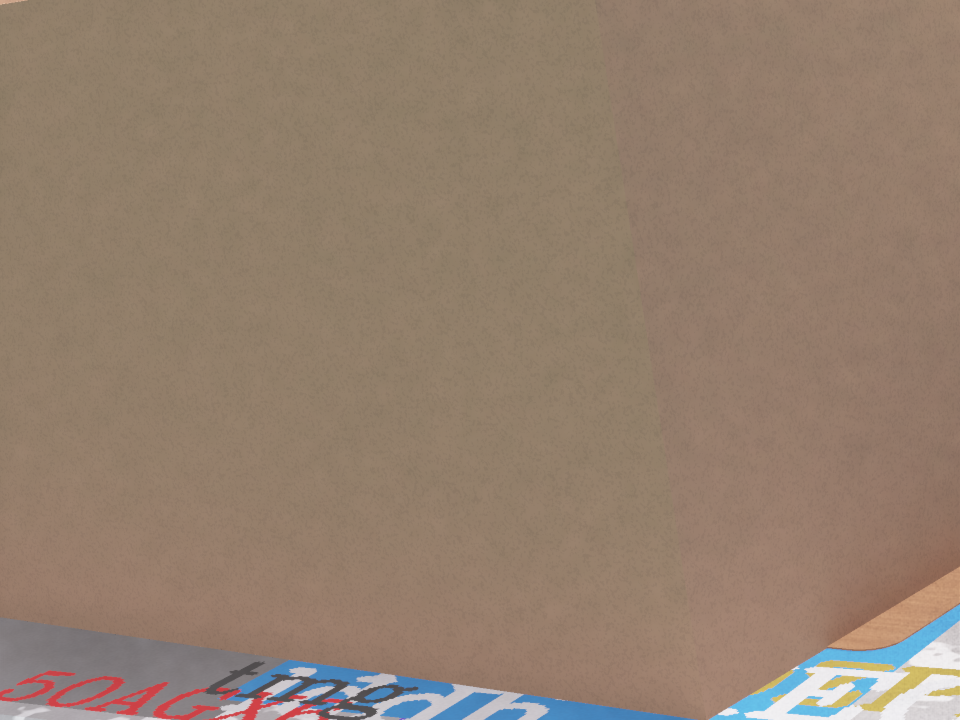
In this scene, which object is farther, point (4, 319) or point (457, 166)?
point (4, 319)

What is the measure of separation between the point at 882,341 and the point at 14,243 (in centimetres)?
23.0

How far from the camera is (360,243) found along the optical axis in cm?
53.0

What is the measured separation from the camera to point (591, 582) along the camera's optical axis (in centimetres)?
50.8

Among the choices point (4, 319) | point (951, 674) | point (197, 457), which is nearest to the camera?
point (951, 674)

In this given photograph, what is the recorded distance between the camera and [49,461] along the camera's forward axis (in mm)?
633

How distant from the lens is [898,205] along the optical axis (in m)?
0.547

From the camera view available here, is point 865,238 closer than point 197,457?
Yes

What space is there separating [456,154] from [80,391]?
0.159m

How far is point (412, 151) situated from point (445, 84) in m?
0.019

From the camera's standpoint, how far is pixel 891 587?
0.547m

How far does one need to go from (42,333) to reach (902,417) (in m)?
0.227

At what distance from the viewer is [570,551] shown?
510mm

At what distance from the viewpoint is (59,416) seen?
625 millimetres

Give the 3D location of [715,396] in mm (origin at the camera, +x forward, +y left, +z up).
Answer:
(497, -50, -8)

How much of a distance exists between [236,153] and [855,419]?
15.7cm

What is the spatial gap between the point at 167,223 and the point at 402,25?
0.328 feet

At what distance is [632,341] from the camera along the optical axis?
19.00 inches

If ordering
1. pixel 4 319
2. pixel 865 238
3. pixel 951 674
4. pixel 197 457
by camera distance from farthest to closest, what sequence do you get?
pixel 4 319
pixel 197 457
pixel 865 238
pixel 951 674

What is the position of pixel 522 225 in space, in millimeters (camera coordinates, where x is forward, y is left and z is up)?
(495, -9, 28)

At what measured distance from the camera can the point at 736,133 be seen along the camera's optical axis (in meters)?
0.501

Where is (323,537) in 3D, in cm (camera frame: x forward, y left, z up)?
(56.4, 3.8, -4.3)
